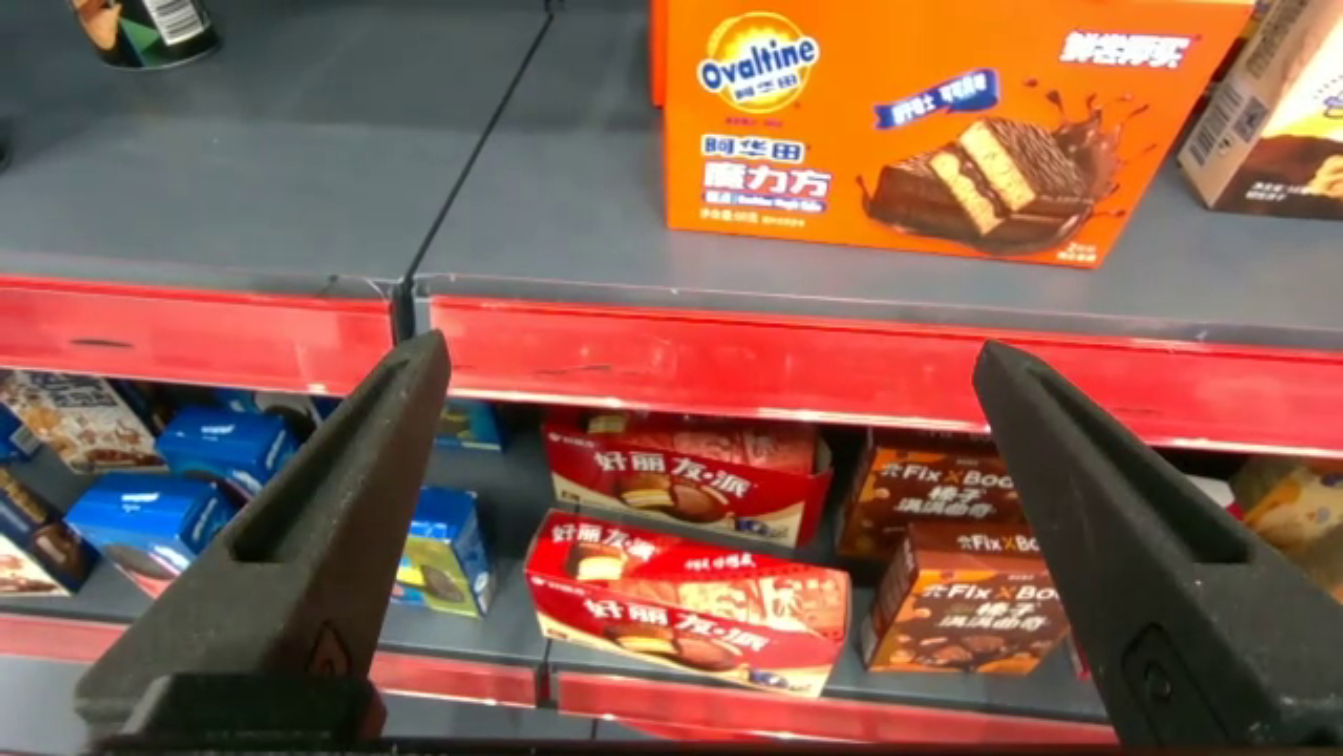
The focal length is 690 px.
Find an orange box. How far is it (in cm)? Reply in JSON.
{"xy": [945, 127], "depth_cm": 23.1}
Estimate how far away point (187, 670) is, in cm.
6.2
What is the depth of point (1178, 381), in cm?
24.4
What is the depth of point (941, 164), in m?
0.241
